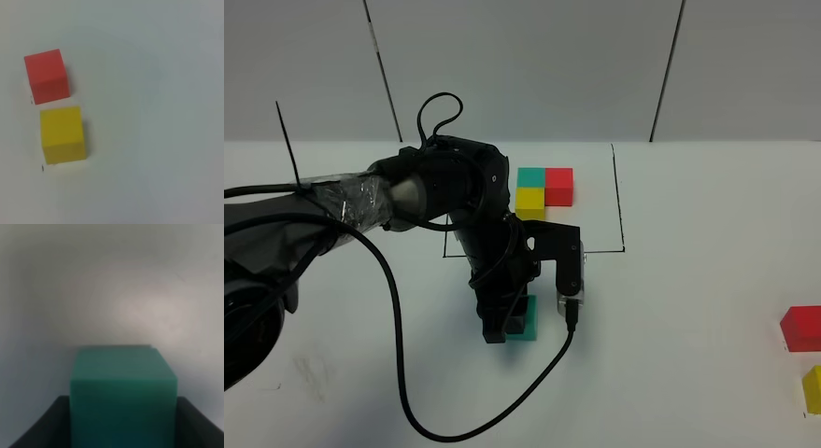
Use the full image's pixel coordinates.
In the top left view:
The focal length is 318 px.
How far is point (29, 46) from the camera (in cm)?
47.4
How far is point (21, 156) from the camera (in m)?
0.37
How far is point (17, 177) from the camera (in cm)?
35.2
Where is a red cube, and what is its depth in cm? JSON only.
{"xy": [45, 74], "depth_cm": 38.5}
